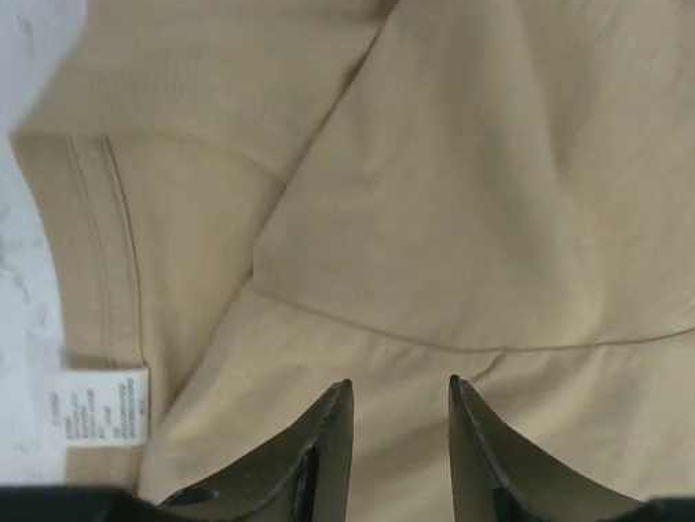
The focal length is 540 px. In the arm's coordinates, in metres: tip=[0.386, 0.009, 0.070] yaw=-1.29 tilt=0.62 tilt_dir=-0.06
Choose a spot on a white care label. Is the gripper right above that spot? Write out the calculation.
White care label: at (98, 409)
Spot straight below the gripper: (365, 333)
Gap right in the image: about -0.096 m
Gap up in the image: about -0.022 m
Image right, in the arm's axes = (cos(yaw), sin(yaw)) = (cos(-1.29), sin(-1.29)) = (0.277, -0.961)
Image up, in the arm's axes = (-sin(yaw), cos(yaw)) = (0.961, 0.277)
Move = gap right * image right + gap up * image up = -0.096 * (0.277, -0.961) + (-0.022) * (0.961, 0.277) = (-0.048, 0.086) m
Target = tip + move = (0.386, 0.009) + (-0.048, 0.086) = (0.338, 0.095) m
Length of the move = sqrt((-0.048)^2 + 0.086^2) = 0.098 m
Lined up (within 0.02 m)? 0.098 >= 0.02, so no
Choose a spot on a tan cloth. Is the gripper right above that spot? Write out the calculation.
Tan cloth: at (553, 199)
Spot straight below the gripper: (365, 333)
Gap right in the image: about 0.074 m
Gap up in the image: about 0.047 m
Image right, in the arm's axes = (cos(yaw), sin(yaw)) = (cos(-1.29), sin(-1.29)) = (0.277, -0.961)
Image up, in the arm's axes = (-sin(yaw), cos(yaw)) = (0.961, 0.277)
Move = gap right * image right + gap up * image up = 0.074 * (0.277, -0.961) + 0.047 * (0.961, 0.277) = (0.066, -0.058) m
Target = tip + move = (0.386, 0.009) + (0.066, -0.058) = (0.452, -0.049) m
Length of the move = sqrt(0.066^2 + (-0.058)^2) = 0.088 m
Lined up (within 0.02 m)? 0.088 >= 0.02, so no
